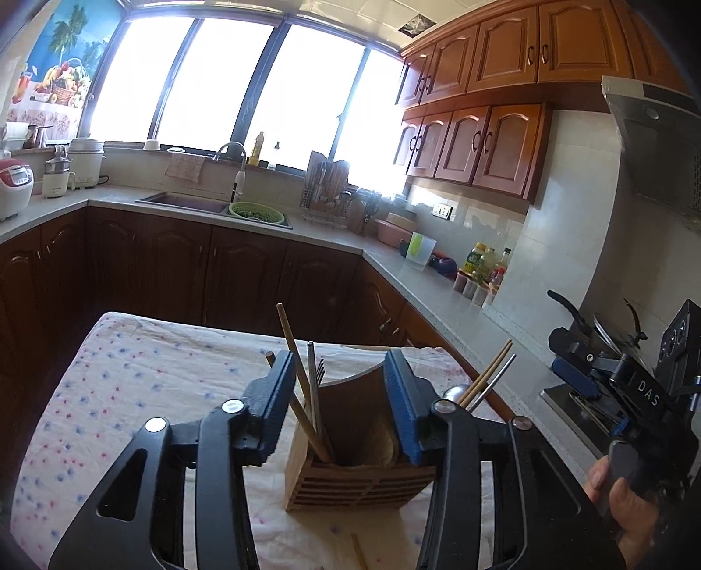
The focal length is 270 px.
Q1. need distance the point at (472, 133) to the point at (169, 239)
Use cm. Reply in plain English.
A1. The direct distance between the point at (472, 133) and the point at (169, 239) works out to 148.4cm.

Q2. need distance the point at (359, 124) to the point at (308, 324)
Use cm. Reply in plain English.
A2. The direct distance between the point at (359, 124) and the point at (308, 324) works out to 146.4cm.

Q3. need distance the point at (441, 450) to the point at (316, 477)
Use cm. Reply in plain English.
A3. The direct distance between the point at (441, 450) and the point at (316, 477) works out to 17.2cm.

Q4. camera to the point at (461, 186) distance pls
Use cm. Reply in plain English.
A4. The camera sees the point at (461, 186) at a depth of 121.5cm.

